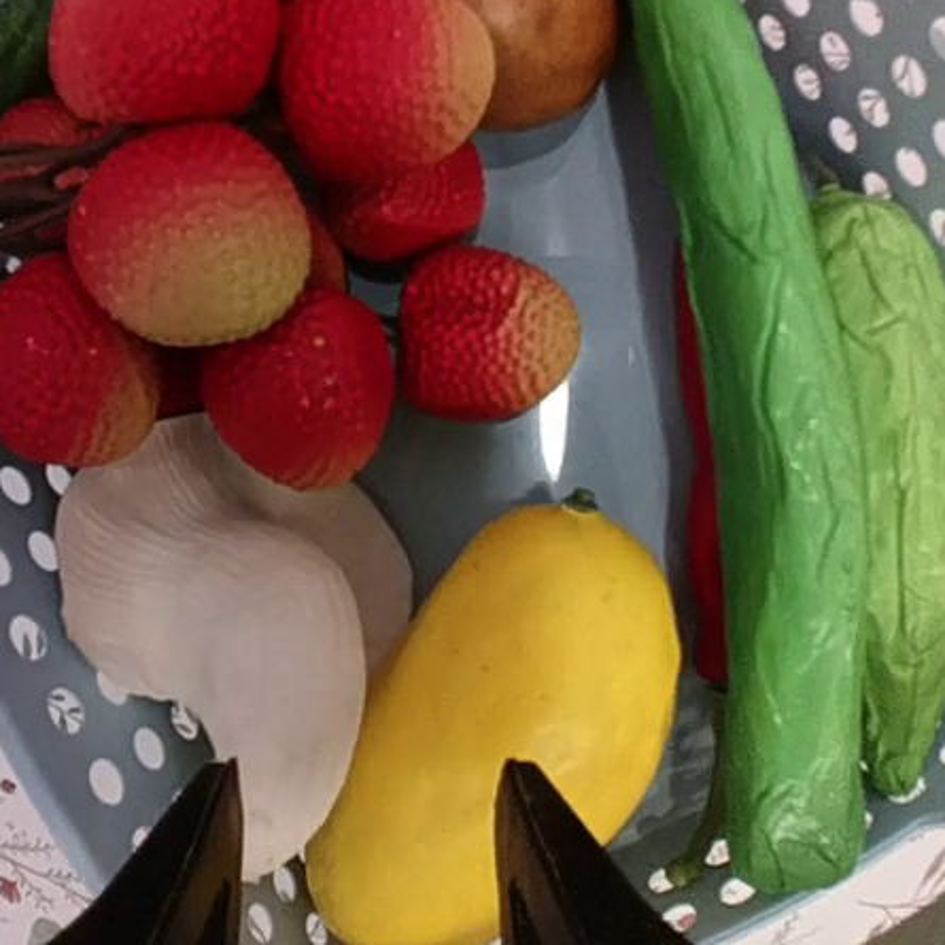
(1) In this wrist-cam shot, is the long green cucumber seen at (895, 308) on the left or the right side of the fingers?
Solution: Right
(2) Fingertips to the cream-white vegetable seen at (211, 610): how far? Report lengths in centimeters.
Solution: 4.3 cm
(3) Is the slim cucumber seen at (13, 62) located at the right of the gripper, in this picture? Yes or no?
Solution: No
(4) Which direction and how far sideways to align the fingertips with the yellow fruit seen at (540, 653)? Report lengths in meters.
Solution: 0.027 m to the right
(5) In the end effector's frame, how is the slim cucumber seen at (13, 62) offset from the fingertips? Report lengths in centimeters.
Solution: 8.6 cm to the left, 10.4 cm up, 10.7 cm forward
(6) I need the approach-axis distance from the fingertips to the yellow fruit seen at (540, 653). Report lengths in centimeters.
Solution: 2.1 cm
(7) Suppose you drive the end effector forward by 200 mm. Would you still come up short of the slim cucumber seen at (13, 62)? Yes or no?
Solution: No
